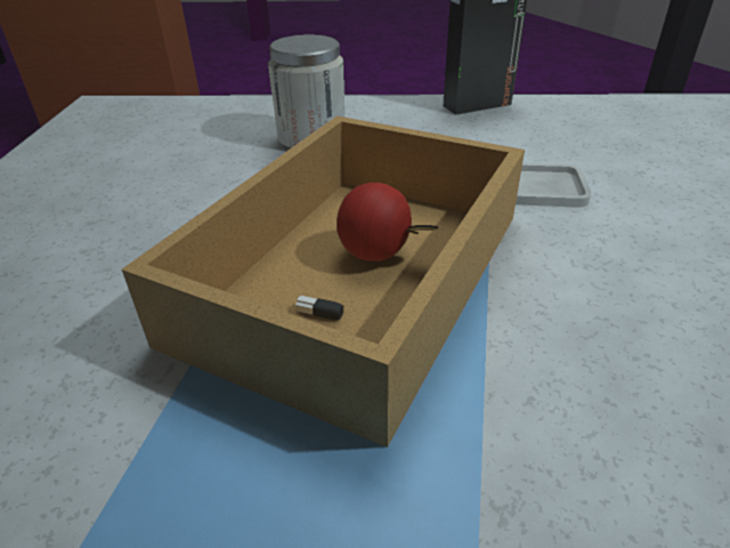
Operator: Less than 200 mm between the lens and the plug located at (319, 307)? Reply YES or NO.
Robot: NO
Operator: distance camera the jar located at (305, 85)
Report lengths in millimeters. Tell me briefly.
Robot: The depth of the jar located at (305, 85) is 631 mm.
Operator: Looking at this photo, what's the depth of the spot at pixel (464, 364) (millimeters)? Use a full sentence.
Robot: Measured from the camera, the spot at pixel (464, 364) is 399 mm away.
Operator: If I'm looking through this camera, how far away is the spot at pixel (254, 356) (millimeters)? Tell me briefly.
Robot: The depth of the spot at pixel (254, 356) is 356 mm.
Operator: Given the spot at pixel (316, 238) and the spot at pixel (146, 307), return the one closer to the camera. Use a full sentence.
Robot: Comparing how far the spot at pixel (316, 238) and the spot at pixel (146, 307) are from the camera, the nearer is the spot at pixel (146, 307).
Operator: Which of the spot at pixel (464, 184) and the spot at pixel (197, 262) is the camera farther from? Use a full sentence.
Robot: Of the pair the spot at pixel (464, 184) and the spot at pixel (197, 262), the one farther out is the spot at pixel (464, 184).
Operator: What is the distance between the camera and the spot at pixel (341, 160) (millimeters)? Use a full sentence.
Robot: The estimated depth of the spot at pixel (341, 160) from the camera is 594 mm.
